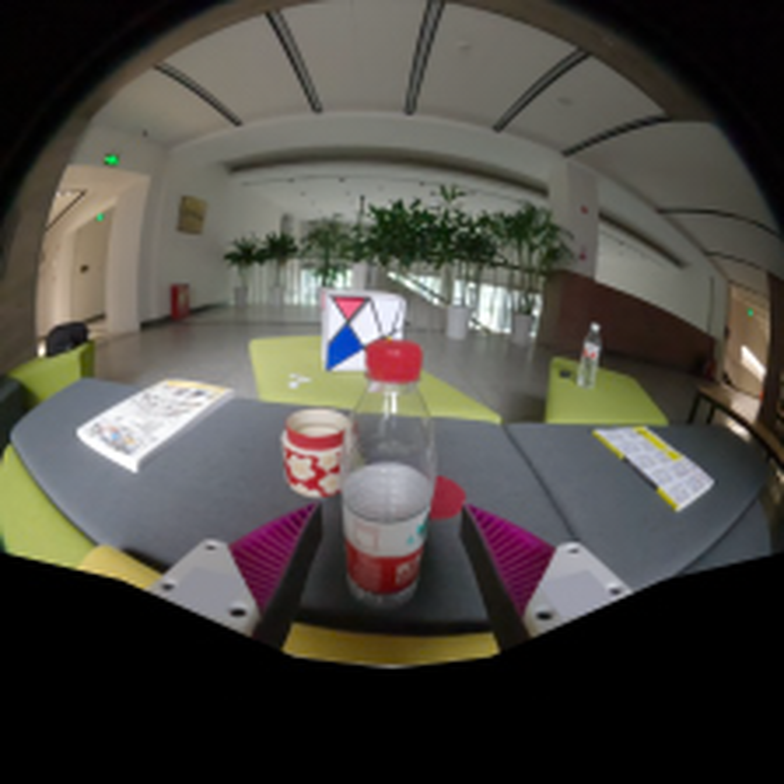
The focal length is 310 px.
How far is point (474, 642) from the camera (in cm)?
16.5
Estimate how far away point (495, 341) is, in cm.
403.6
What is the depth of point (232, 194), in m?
4.556
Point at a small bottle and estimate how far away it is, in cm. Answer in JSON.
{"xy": [386, 463], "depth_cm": 17.6}
